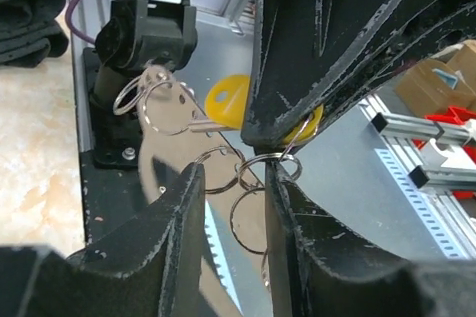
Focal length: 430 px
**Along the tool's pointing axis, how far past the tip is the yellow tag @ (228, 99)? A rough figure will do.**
roughly 3 cm

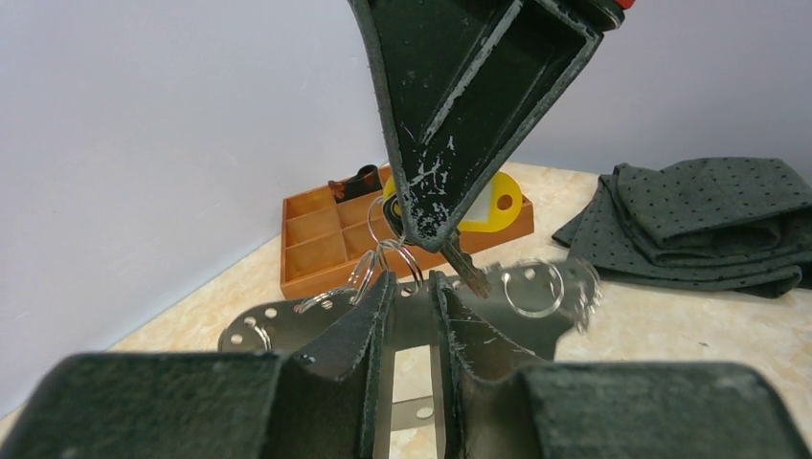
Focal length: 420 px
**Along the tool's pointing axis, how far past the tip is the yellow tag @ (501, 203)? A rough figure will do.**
roughly 2 cm

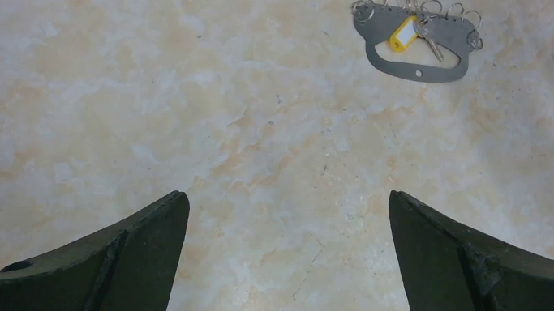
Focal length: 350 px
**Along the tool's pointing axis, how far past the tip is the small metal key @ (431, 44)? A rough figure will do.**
roughly 26 cm

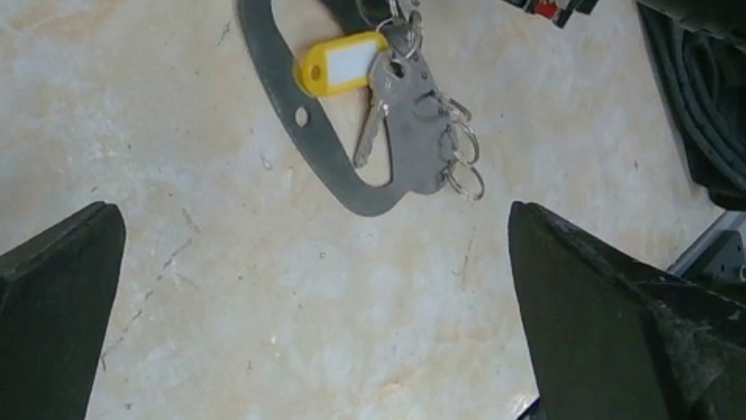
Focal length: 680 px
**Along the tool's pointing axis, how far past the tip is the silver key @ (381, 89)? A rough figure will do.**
roughly 12 cm

